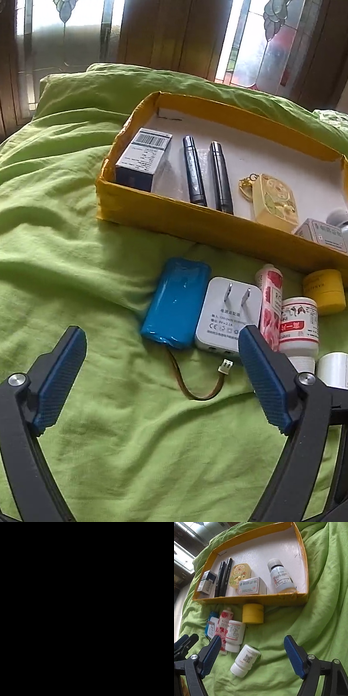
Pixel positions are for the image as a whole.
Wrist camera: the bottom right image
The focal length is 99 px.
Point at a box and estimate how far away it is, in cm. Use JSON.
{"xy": [206, 583], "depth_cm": 27.3}
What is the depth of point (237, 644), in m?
0.18
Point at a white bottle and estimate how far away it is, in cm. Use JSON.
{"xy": [245, 660], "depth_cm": 14.6}
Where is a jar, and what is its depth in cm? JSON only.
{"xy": [252, 613], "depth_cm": 16.6}
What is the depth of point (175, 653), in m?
0.13
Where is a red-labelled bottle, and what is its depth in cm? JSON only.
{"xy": [234, 635], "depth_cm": 17.5}
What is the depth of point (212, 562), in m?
0.32
